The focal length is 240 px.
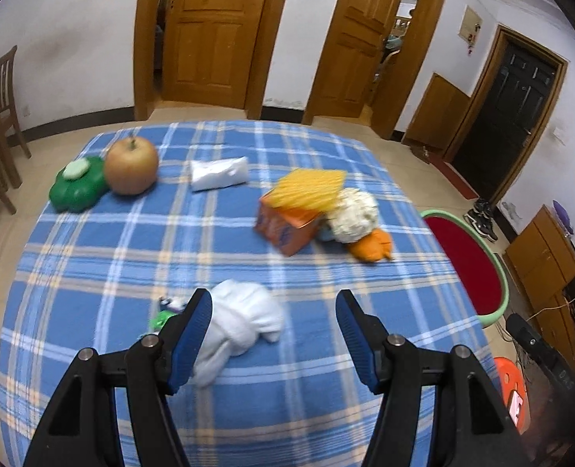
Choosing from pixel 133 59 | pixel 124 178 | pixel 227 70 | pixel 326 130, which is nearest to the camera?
pixel 124 178

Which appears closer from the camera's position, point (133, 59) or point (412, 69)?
point (133, 59)

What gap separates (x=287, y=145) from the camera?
37.7 cm

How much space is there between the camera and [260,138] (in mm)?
376

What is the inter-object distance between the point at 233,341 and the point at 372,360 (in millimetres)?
94

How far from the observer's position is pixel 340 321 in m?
0.109

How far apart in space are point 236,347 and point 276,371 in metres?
0.044

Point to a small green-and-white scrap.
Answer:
(164, 313)

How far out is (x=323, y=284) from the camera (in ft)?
0.729

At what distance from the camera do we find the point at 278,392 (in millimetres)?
148

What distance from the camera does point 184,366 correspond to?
70mm

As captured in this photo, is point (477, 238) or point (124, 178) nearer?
point (124, 178)

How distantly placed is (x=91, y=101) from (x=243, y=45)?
124.4 cm

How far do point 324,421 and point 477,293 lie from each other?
44.5 centimetres

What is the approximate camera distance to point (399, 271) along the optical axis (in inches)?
10.12

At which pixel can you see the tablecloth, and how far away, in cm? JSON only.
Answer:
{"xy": [123, 254], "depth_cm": 18.8}

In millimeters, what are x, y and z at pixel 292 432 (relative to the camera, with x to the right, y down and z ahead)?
(6, 143, 129)

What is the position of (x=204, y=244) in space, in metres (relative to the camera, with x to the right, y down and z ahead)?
(-0.079, 0.011, 0.220)

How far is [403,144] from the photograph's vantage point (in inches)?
88.16
